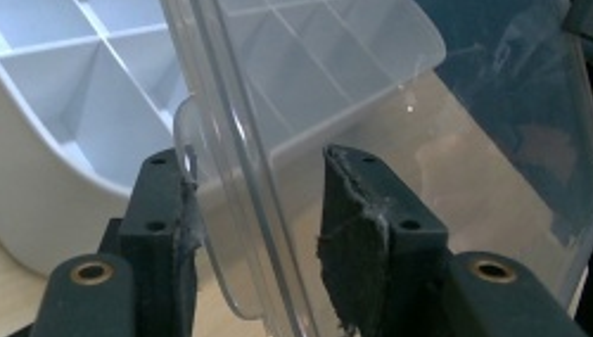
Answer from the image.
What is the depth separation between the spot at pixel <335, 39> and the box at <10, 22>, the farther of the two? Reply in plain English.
The gap is 0.068 m.
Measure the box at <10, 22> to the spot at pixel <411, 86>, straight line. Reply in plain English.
About 0.182 m apart.
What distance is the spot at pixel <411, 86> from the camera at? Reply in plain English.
I'd say 0.183 m.
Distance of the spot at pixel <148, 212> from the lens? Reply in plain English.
Close to 0.077 m.
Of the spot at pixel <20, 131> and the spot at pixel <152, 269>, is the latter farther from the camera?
no
